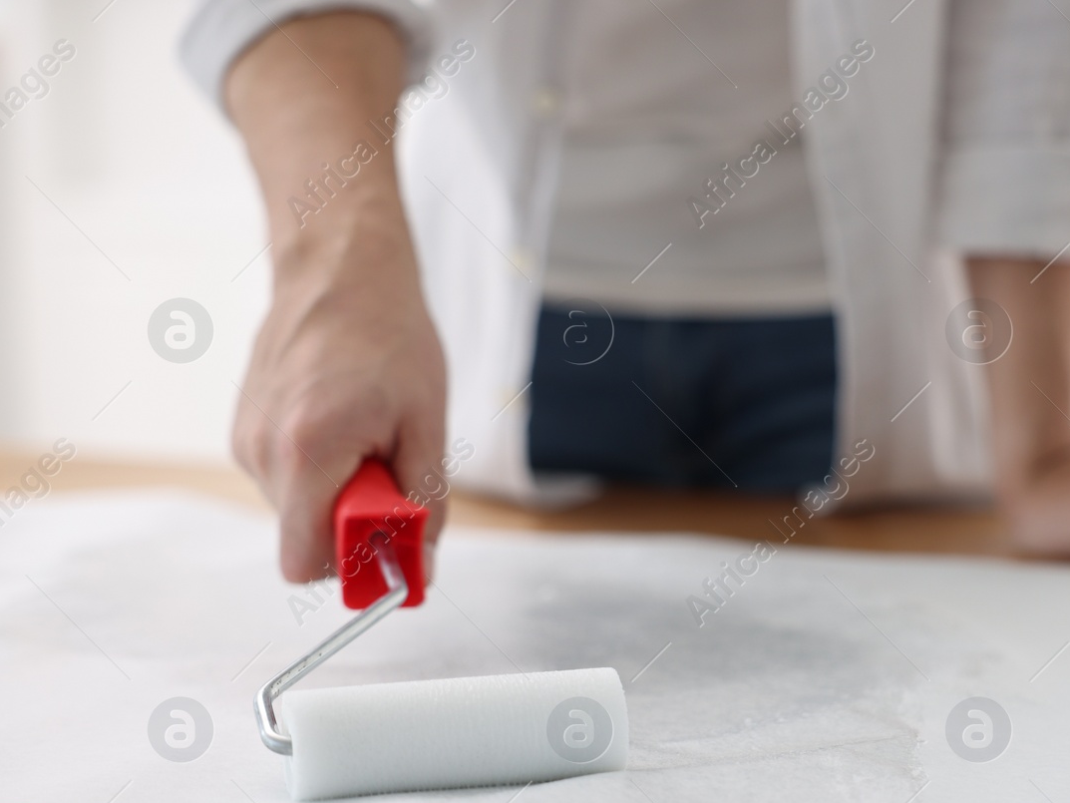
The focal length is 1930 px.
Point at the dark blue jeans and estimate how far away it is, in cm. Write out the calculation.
Position in the image: (683, 398)
Edges: (533, 389), (833, 408)
Size in the image = sqrt((833 - 533)^2 + (408 - 389)^2) = 301 px
Physical size: about 19.6 cm
Depth = focal length * physical size / size in the image = 1930 * 19.6 / 301 = 125.7 cm
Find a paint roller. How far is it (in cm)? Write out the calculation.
Position in the image: (426, 708)
Edges: (337, 631), (617, 768)
Size in the image = sqrt((617 - 337)^2 + (768 - 631)^2) = 312 px
Physical size: about 11.2 cm
Depth = focal length * physical size / size in the image = 1930 * 11.2 / 312 = 69.3 cm
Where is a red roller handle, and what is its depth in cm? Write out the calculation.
Position in the image: (369, 520)
Edges: (370, 457), (381, 597)
Size in the image = sqrt((381 - 370)^2 + (597 - 457)^2) = 140 px
Physical size: about 5.5 cm
Depth = focal length * physical size / size in the image = 1930 * 5.5 / 140 = 75.8 cm
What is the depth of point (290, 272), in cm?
88.0
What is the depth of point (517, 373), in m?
1.268
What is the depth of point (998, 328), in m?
1.178
